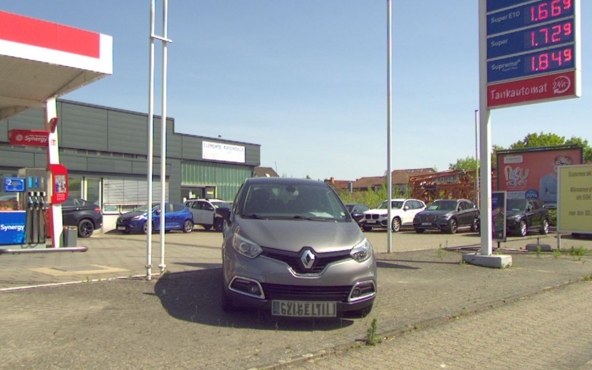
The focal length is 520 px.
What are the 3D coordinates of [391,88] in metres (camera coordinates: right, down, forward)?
(2.18, -2.18, 12.83)

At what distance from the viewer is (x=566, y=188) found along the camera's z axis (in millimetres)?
15148

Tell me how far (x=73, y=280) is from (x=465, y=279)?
6204 millimetres

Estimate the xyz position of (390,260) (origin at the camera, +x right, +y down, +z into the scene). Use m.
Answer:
(1.87, 1.49, 10.98)

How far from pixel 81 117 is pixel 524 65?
65.5 ft

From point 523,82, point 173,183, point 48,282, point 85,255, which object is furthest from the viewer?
point 173,183

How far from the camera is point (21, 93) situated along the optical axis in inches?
510

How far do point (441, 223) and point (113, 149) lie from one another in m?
16.2

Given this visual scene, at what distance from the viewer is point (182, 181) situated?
98.7 feet

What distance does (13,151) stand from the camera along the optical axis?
19.5m

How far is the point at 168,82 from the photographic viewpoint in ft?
26.2

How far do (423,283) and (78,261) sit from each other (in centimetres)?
717

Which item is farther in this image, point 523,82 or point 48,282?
point 523,82

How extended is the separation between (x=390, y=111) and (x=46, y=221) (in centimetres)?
959

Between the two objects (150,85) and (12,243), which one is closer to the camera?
(150,85)

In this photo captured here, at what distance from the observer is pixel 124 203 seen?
2395cm

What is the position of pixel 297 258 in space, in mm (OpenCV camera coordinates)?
(-5, 733, 5479)

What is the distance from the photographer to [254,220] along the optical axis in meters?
6.02

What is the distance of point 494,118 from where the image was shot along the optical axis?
11.6 m

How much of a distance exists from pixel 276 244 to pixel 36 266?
6821mm

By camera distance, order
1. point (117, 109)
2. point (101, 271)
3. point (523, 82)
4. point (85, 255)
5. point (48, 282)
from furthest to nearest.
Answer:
point (117, 109)
point (85, 255)
point (523, 82)
point (101, 271)
point (48, 282)

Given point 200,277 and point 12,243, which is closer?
point 200,277

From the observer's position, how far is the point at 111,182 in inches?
930
